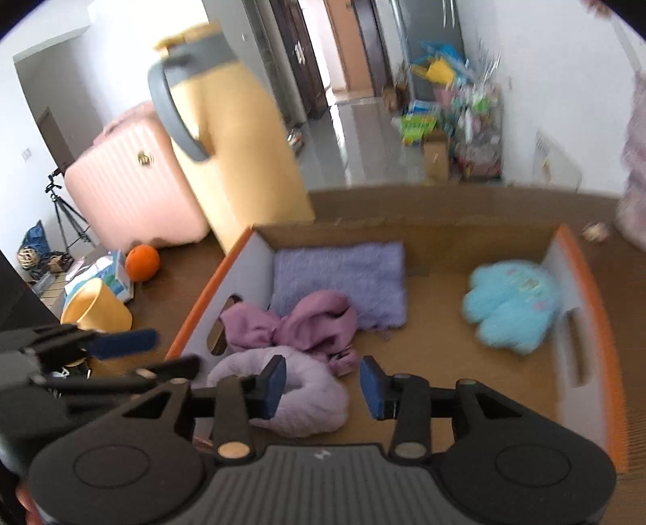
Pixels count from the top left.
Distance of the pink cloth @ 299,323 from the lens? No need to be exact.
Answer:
That's 23 centimeters.
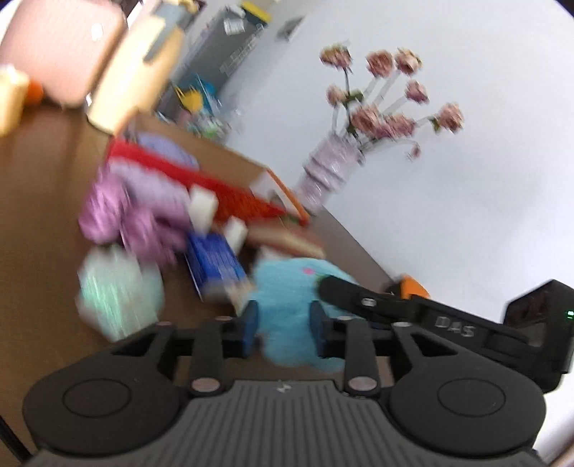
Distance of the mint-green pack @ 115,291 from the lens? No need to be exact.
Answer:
That's 15 centimeters.
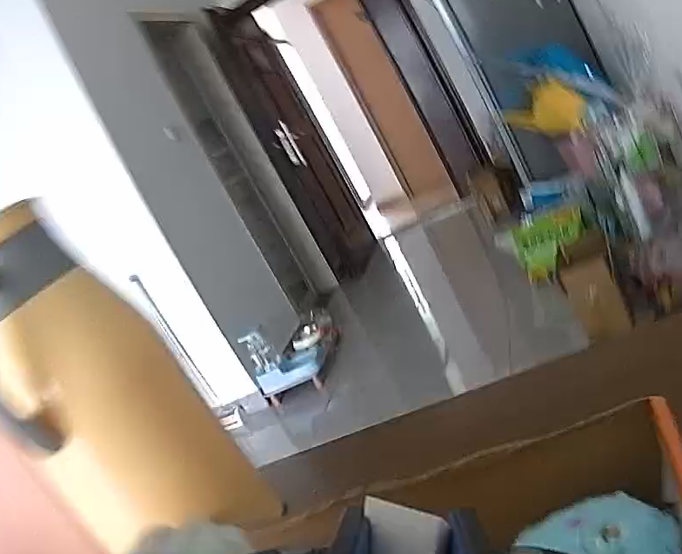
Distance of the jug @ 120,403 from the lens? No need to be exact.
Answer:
That's 41 centimeters.
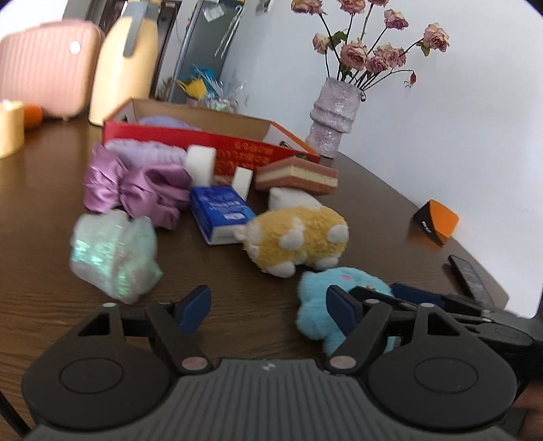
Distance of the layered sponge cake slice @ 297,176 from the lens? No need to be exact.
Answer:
That's 29 centimeters.
